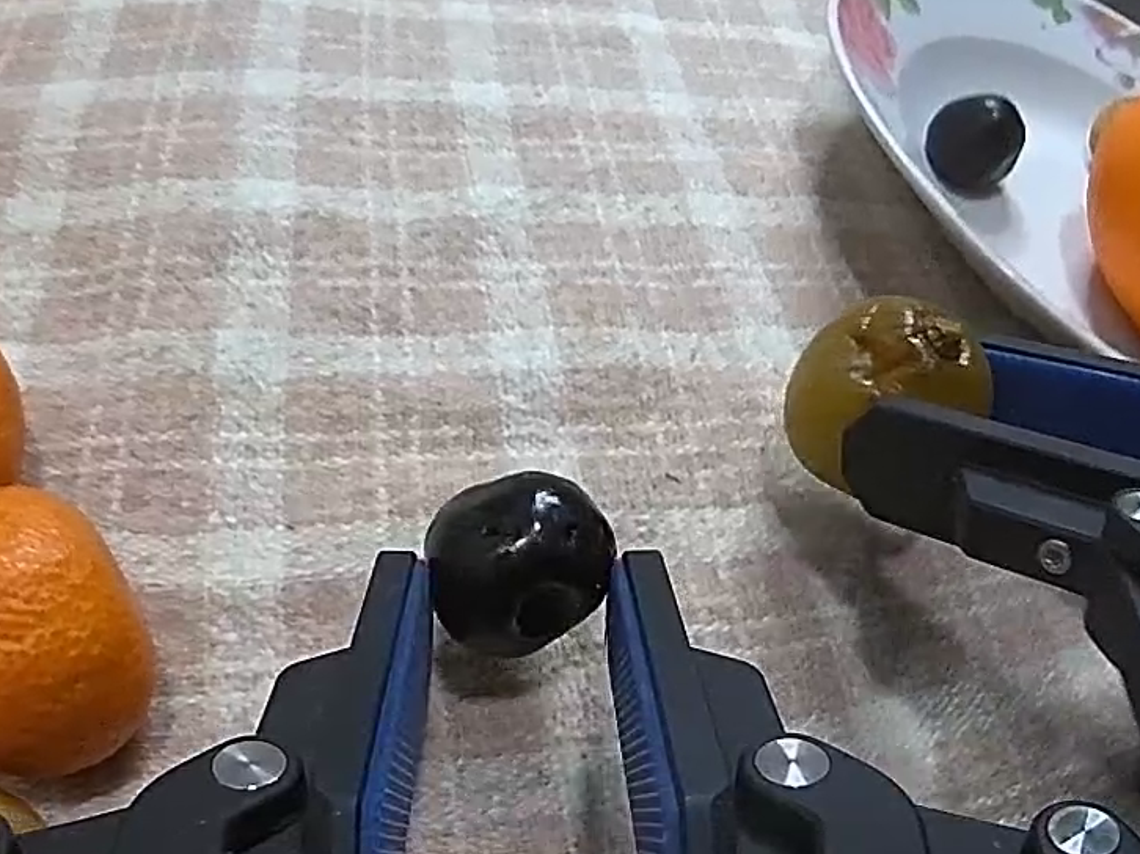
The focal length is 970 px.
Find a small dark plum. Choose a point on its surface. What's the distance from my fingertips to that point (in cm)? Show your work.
Where the fingertips would meet: pixel (518, 583), depth: about 13.1 cm
Small dark plum: pixel (522, 578), depth: about 11.7 cm
Ahead = object depth - fingertip depth = 11.7 - 13.1 = -1.4 cm
Right of the fingertips: about 0.0 cm
Down from the fingertips: about -0.4 cm
Distance = sqrt(ahead^2 + right^2 + down^2) = sqrt((-1.4)^2 + 0.0^2 + (-0.4)^2) = 1.5 cm
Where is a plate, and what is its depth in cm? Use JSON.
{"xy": [883, 43], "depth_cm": 23.0}
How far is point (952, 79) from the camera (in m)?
0.25
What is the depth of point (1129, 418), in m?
0.13
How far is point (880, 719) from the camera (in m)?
0.14
